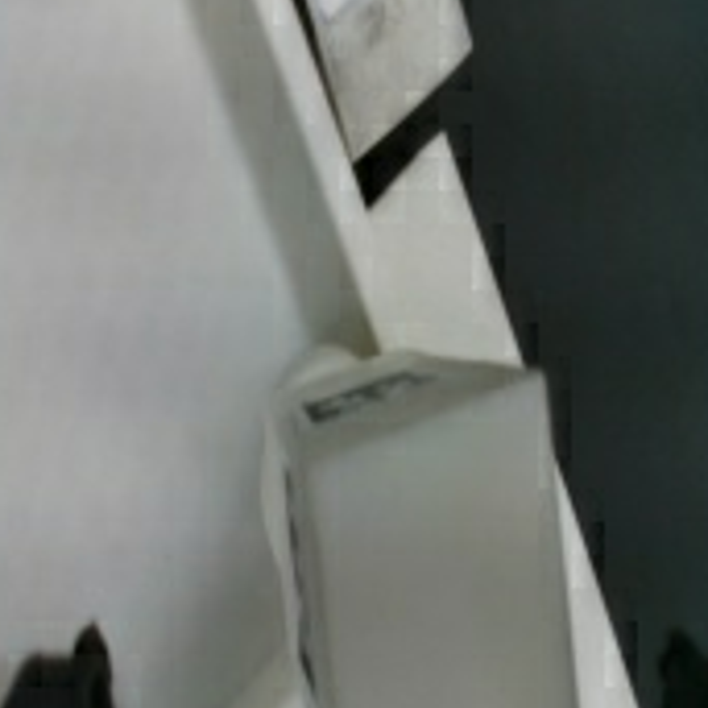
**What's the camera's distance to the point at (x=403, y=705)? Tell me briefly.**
In camera coordinates, the point at (x=403, y=705) has a depth of 7.9 centimeters.

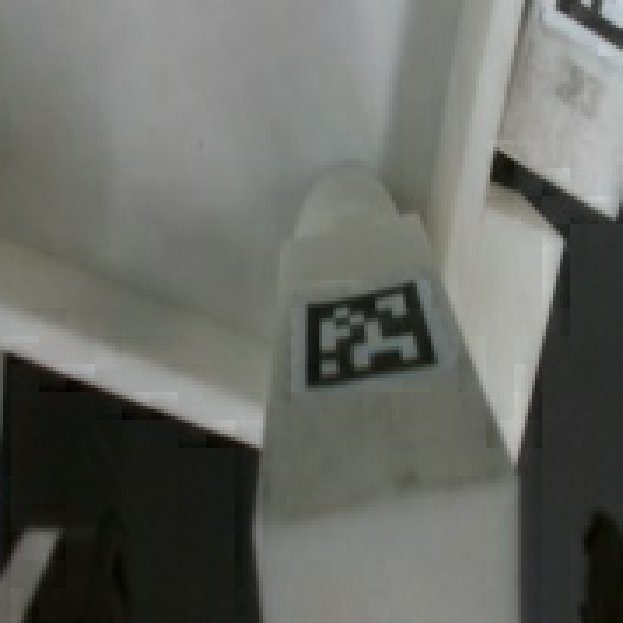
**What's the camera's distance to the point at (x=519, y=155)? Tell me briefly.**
In camera coordinates, the point at (x=519, y=155) has a depth of 12.6 centimeters.

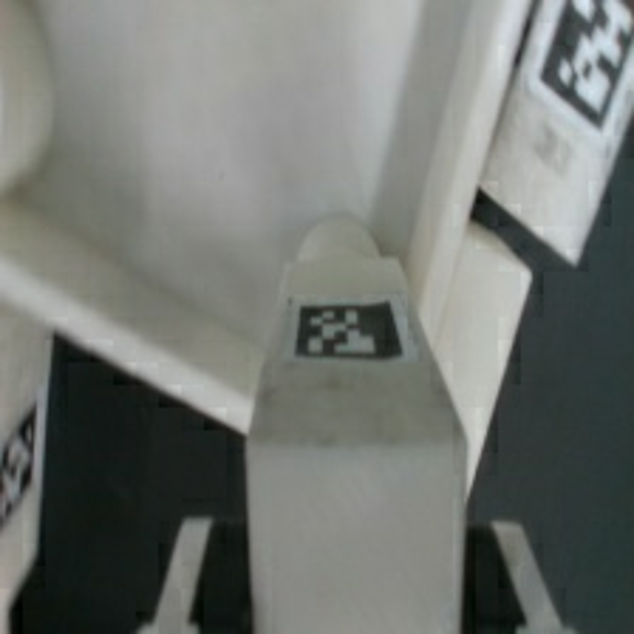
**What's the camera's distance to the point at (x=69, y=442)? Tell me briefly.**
In camera coordinates, the point at (x=69, y=442) has a depth of 16.7 centimeters.

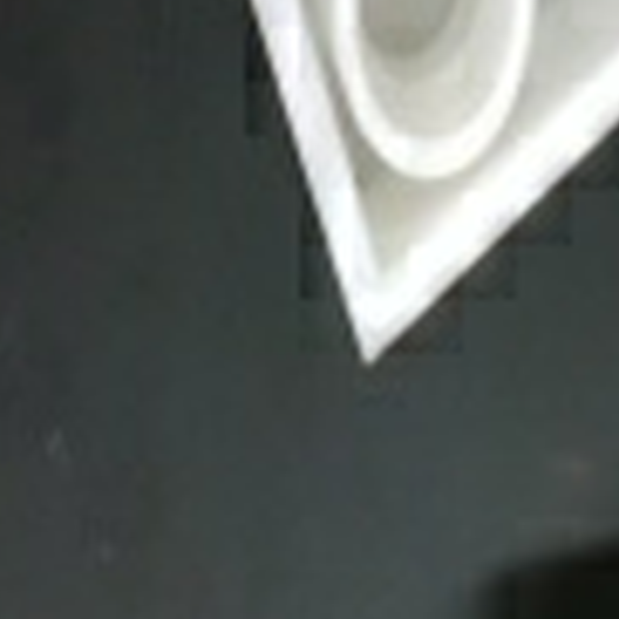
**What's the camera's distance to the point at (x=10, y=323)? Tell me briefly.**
In camera coordinates, the point at (x=10, y=323) has a depth of 19.7 centimeters.

